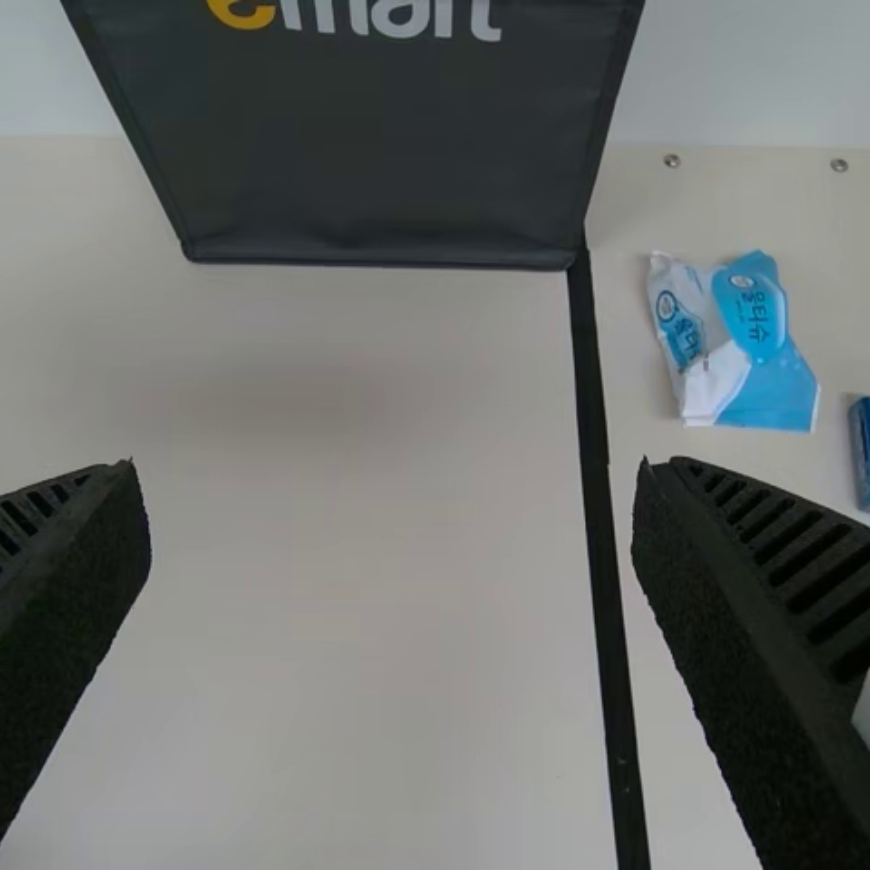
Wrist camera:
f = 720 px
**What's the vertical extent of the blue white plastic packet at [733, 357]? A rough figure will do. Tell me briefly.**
Its top is 7cm up.

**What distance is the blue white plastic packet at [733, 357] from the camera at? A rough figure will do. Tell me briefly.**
44cm from the camera.

